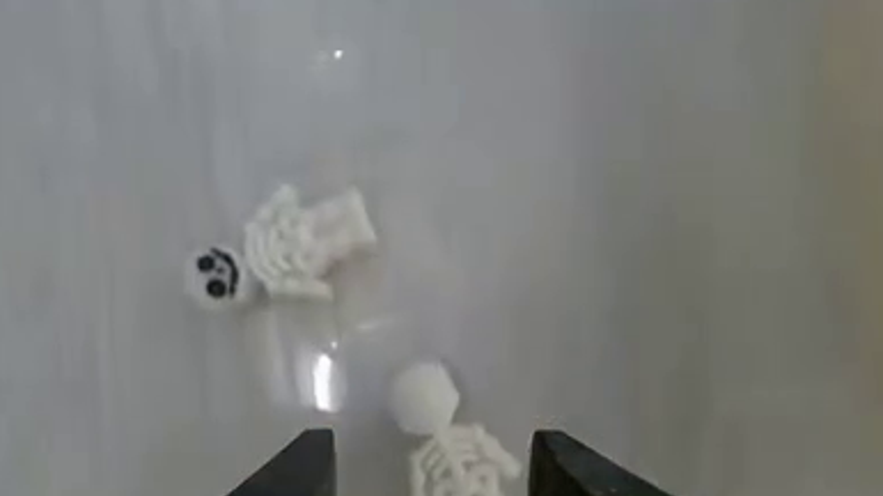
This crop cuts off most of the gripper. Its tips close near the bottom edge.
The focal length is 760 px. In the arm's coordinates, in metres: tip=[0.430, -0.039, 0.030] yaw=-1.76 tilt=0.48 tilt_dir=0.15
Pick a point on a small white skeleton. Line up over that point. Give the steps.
Small white skeleton: at (462, 465)
Going straight down, the gripper lands at: (460, 466)
Error right in the picture: about 0.000 m
Error up in the picture: about 0.000 m
Picture right, in the arm's axes = (cos(yaw), sin(yaw)) = (cos(-1.76), sin(-1.76)) = (-0.188, -0.982)
Picture up, in the arm's axes = (-sin(yaw), cos(yaw)) = (0.982, -0.188)
Move = error right * picture right + error up * picture up = 0.000 * (-0.188, -0.982) + 0.000 * (0.982, -0.188) = (0.000, 0.000) m
Goal = tip + move = (0.430, -0.039) + (0.000, 0.000) = (0.430, -0.039) m
Length of the move = sqrt(0.000^2 + 0.000^2) = 0.000 m
Already lined up (within 0.02 m)? 0.000 < 0.02, so yes
